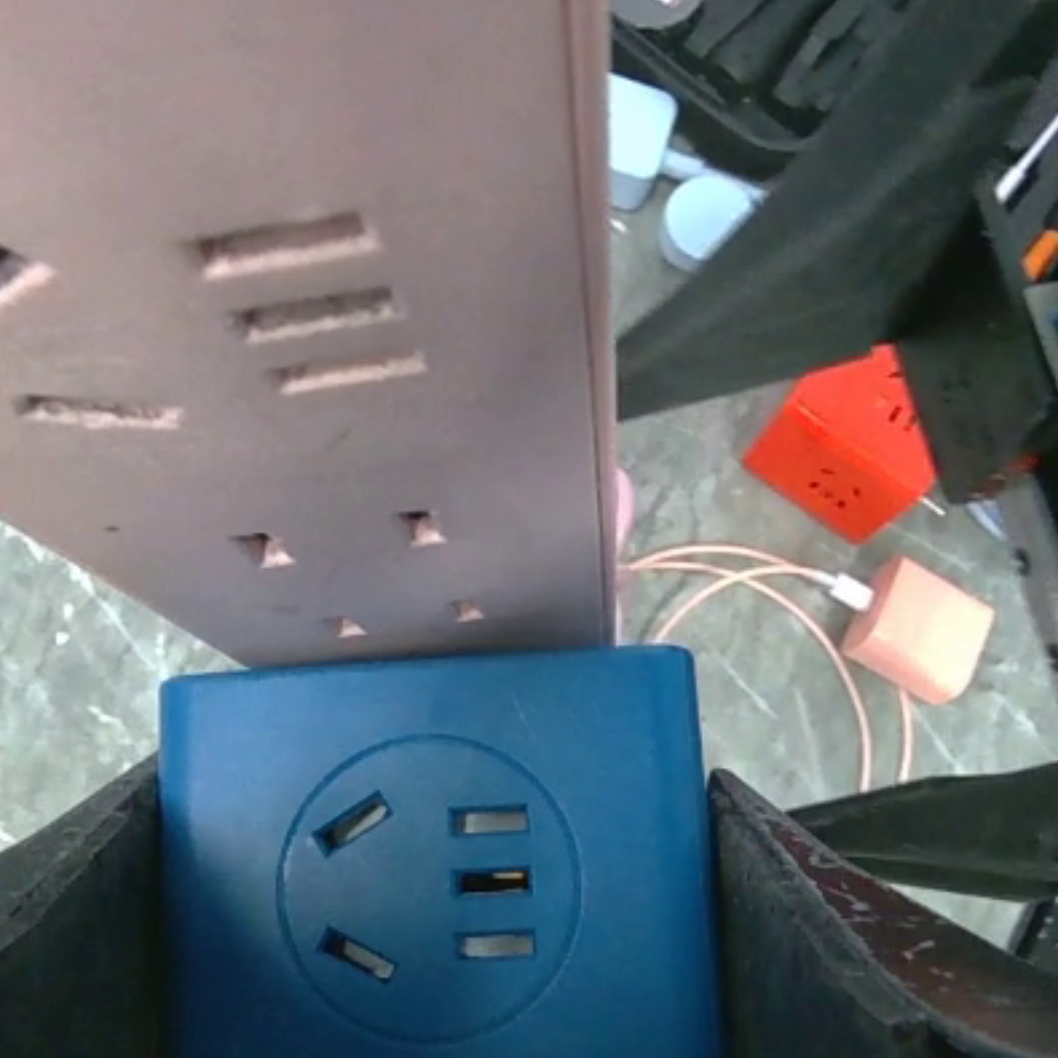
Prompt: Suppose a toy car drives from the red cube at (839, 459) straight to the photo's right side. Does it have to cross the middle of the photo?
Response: no

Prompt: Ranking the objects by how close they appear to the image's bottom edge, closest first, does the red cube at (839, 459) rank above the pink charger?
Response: no

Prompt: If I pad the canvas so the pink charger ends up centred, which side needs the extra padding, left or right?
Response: right

